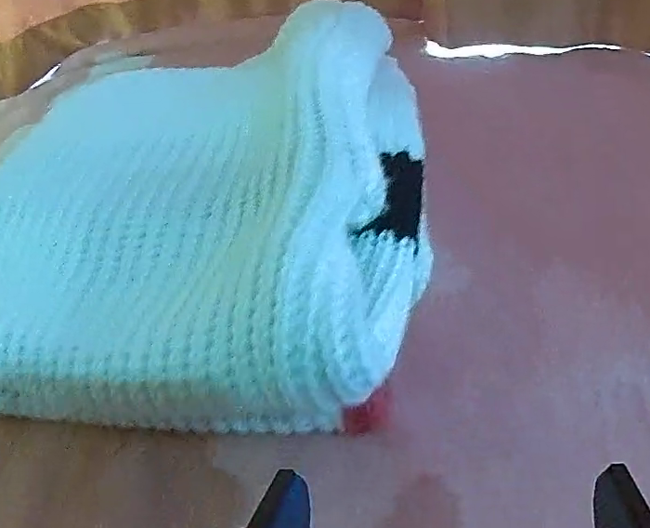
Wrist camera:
the garment at 153,270 depth (from camera) ... 6.7 inches
point 467,5 distance from viewpoint ... 15.8 inches
point 467,5 → the garment at 153,270 length ... 13.3 inches
line length point 427,352 to point 89,45 ... 20.0 inches
